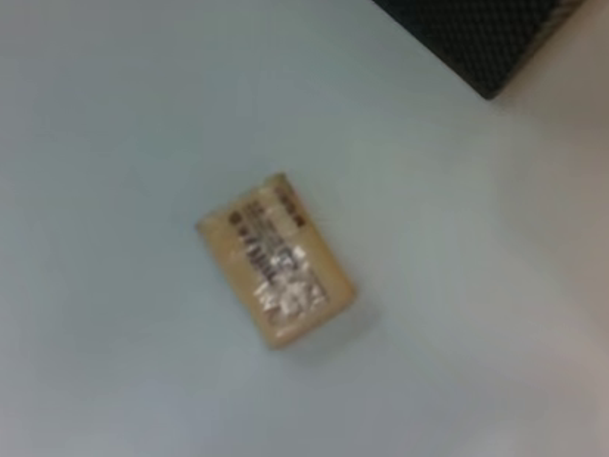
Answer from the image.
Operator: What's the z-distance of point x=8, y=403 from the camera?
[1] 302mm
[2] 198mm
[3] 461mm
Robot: [2]
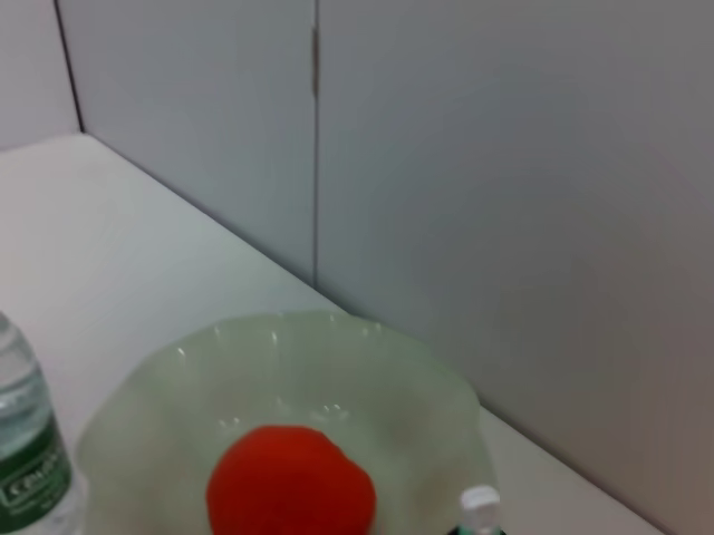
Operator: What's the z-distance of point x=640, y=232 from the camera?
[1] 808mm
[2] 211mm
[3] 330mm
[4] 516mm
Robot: [3]
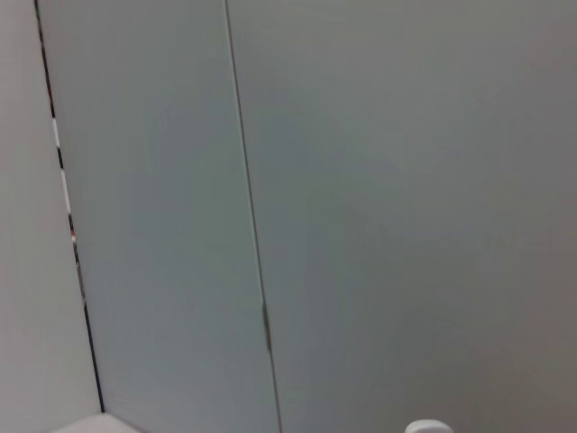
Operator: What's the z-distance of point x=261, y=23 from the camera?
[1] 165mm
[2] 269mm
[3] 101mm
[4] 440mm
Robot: [4]
